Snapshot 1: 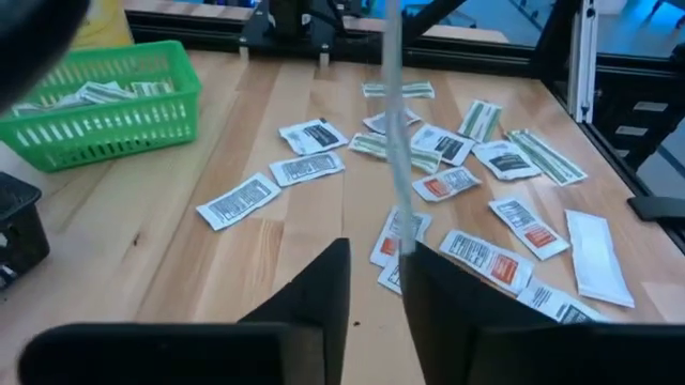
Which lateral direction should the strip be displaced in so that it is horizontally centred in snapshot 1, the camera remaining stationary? left
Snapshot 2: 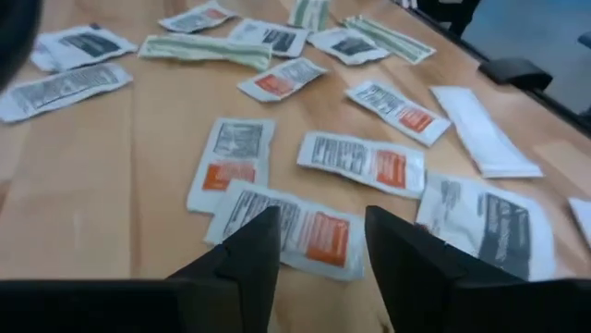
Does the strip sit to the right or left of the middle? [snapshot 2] left
